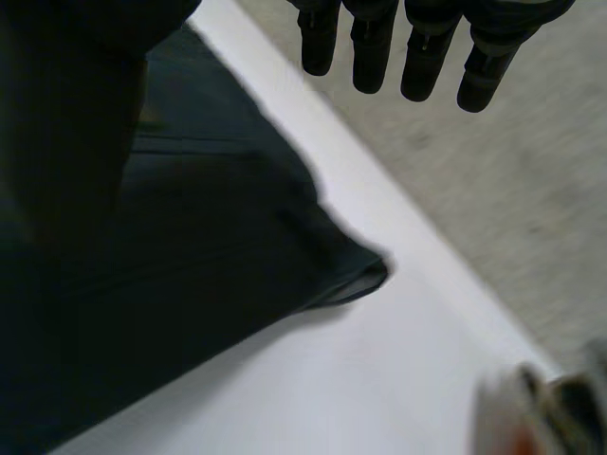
[request] Tell me if the spot at column 303, row 381 is farther away than the spot at column 420, row 417.
[reply] nope
[request] Depth of the spot at column 358, row 103 from the viewer? [cm]
[reply] 59.1 centimeters
[request] For this photo, is the spot at column 523, row 129 or the spot at column 389, row 407 closer to the camera?
[reply] the spot at column 389, row 407
